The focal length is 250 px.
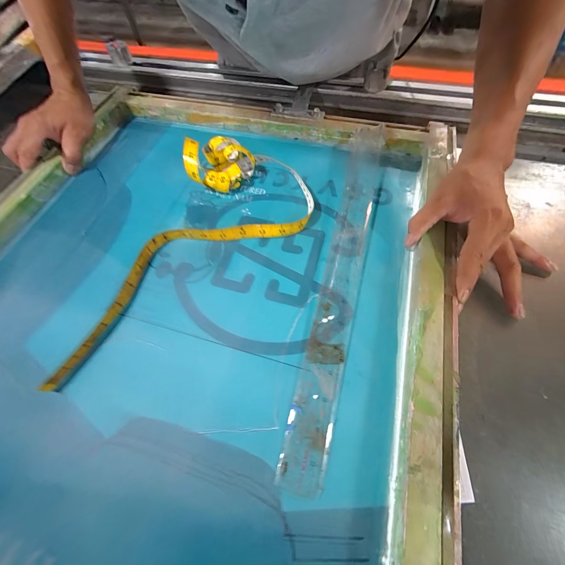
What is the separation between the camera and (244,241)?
320mm

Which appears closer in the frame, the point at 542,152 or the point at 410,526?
the point at 410,526

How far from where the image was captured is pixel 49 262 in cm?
32.1

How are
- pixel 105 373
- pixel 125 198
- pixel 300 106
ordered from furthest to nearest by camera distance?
pixel 300 106, pixel 125 198, pixel 105 373

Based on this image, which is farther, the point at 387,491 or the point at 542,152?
the point at 542,152

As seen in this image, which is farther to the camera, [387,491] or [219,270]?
[219,270]

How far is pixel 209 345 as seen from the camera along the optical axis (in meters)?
0.265

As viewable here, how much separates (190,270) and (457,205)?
11.94 inches

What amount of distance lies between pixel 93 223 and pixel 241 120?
0.268 meters

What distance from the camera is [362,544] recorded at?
0.187m

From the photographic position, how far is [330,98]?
0.423 m

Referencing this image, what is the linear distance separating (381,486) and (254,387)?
0.130 metres

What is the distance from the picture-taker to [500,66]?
10.56 inches

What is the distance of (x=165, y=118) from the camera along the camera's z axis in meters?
0.436

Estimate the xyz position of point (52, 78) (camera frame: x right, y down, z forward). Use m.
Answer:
(-0.324, -0.288, 0.355)

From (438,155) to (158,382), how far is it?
0.439 meters

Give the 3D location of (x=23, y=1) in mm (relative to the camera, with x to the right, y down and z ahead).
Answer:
(-322, -349, 313)

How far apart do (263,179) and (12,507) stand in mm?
420

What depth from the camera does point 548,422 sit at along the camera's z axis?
21.0cm

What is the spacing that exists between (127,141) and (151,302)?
308 millimetres

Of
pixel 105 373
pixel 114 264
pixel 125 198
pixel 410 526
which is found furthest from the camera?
pixel 125 198

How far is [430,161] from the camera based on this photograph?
33.8 centimetres

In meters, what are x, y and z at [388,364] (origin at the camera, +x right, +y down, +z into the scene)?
(0.104, 0.080, 0.245)
